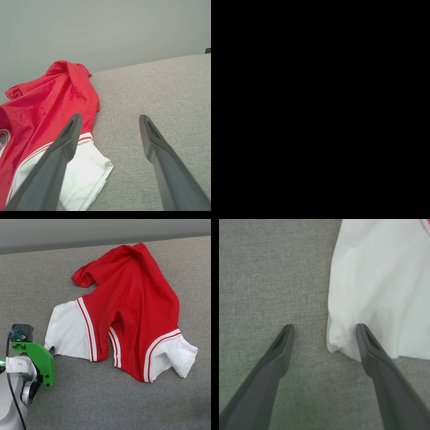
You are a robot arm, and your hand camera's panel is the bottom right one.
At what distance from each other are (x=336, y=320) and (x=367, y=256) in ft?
0.175

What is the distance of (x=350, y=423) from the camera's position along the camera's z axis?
3.90 inches

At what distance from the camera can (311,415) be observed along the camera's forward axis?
0.098 m

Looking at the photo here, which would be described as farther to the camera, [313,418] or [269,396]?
[313,418]

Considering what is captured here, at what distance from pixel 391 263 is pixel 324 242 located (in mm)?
52

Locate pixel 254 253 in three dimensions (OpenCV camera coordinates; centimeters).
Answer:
(-5.2, -5.3, 11.3)

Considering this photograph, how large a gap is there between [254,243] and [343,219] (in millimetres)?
69

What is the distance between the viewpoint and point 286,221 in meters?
0.119

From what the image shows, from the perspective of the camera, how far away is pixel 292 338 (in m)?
0.095

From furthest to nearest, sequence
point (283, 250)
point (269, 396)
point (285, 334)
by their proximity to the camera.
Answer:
point (283, 250) → point (285, 334) → point (269, 396)

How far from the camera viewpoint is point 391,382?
0.223 feet

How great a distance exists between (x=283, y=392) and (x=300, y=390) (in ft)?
0.036

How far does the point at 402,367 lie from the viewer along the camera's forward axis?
105mm

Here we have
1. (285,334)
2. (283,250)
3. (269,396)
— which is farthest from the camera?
(283,250)

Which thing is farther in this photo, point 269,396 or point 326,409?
point 326,409

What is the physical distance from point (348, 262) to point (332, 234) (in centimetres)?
2.8

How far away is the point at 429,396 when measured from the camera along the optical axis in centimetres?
10.4

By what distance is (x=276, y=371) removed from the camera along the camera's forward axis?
0.249ft

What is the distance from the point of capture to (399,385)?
66 mm

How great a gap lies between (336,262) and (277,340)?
0.068 meters

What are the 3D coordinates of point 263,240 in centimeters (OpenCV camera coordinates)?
(-4.7, -6.4, 11.5)

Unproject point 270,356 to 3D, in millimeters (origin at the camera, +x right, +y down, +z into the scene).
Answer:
(-27, 16, 79)

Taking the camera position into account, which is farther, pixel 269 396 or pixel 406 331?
pixel 406 331
